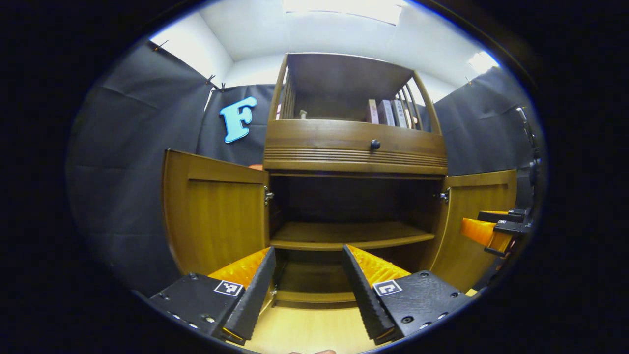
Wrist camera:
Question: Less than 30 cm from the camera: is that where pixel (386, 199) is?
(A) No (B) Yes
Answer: A

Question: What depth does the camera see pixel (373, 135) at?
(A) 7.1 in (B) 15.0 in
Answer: B

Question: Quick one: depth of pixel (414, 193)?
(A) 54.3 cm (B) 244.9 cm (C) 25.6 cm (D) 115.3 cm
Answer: A

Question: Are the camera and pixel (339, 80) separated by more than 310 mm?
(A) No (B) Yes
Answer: B

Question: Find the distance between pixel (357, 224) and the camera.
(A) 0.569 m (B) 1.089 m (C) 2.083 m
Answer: A

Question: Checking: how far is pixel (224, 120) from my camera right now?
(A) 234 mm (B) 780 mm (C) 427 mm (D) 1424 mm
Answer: B

